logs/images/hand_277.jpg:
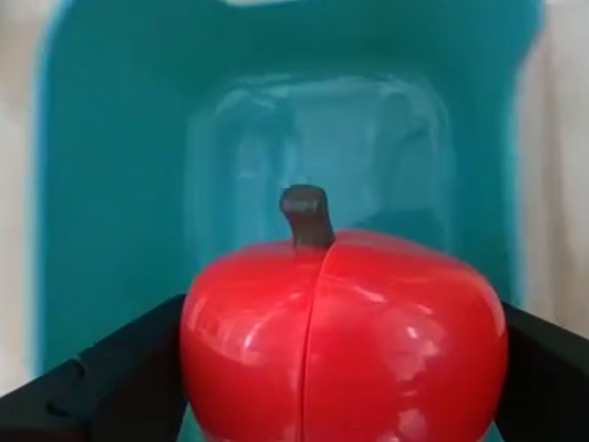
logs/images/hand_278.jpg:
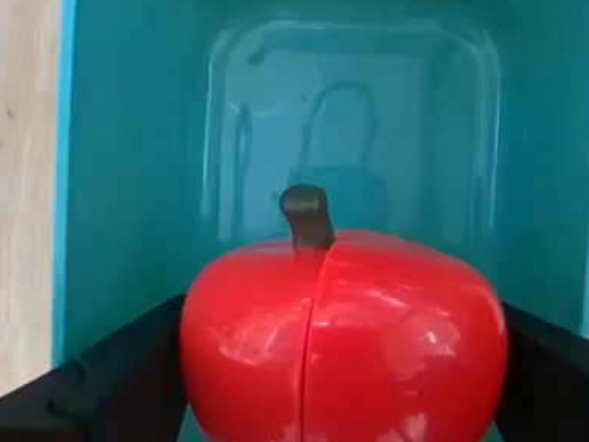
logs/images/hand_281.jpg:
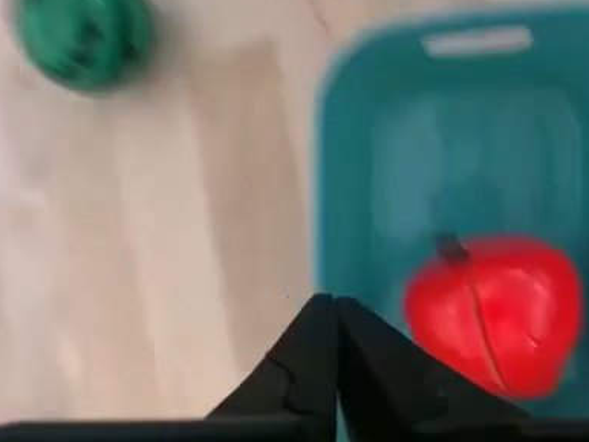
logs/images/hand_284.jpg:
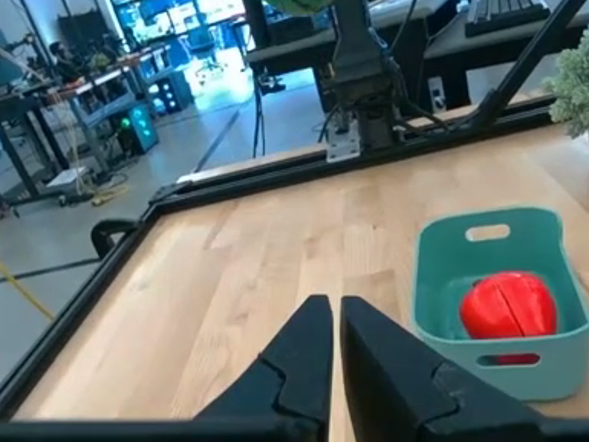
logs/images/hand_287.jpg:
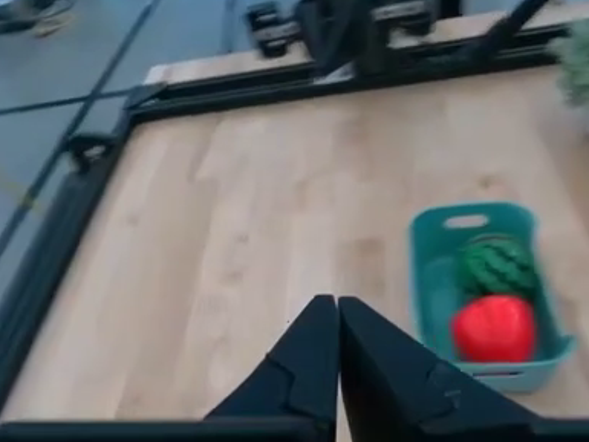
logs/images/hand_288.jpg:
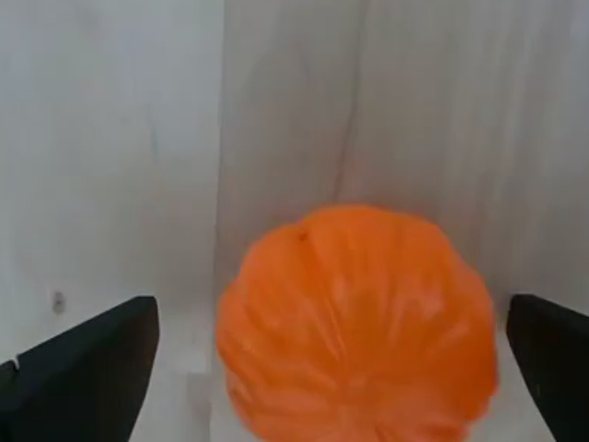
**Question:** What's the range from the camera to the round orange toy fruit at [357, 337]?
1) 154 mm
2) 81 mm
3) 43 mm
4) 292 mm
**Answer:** 2

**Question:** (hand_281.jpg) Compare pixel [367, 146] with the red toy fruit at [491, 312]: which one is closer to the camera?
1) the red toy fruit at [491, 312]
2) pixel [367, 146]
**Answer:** 1

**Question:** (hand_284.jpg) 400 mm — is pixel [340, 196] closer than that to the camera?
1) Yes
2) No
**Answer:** 2

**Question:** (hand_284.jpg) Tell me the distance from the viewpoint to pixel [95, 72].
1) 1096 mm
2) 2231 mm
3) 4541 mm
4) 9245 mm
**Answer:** 3

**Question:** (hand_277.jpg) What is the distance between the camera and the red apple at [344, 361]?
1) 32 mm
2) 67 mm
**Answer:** 2

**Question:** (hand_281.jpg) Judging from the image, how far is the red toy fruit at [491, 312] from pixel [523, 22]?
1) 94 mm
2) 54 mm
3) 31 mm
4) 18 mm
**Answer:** 1

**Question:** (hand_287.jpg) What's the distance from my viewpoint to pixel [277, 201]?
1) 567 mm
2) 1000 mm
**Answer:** 1

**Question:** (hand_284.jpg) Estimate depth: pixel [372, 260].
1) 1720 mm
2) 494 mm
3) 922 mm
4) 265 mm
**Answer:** 2

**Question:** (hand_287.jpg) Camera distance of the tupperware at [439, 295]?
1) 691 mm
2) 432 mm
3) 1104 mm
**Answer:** 2

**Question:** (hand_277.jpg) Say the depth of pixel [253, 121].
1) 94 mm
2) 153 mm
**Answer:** 2

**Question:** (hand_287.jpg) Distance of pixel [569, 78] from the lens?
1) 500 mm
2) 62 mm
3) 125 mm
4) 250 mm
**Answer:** 1

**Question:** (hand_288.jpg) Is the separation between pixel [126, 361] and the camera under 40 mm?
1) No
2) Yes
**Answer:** 1

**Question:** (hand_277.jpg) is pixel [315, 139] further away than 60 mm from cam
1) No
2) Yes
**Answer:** 2

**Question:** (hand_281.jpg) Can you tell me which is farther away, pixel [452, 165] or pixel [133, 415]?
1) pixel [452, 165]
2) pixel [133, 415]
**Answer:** 2

